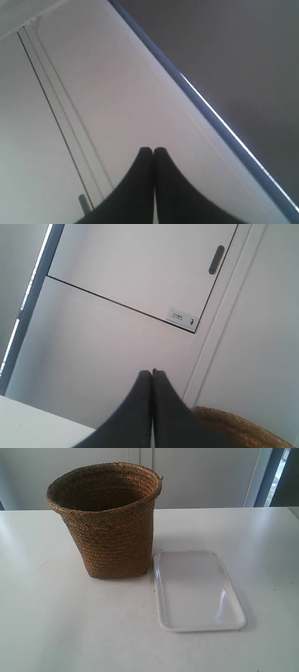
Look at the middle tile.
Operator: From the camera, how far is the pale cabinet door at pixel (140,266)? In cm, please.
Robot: Approximately 114.5 cm.
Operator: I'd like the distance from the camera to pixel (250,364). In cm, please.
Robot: The depth is 114.3 cm.
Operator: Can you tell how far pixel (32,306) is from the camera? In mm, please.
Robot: 1162 mm from the camera.
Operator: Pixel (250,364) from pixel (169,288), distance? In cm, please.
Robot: I'd say 54.5 cm.
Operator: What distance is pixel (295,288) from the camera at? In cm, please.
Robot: Depth: 114.0 cm.
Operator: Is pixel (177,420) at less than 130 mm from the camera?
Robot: Yes.
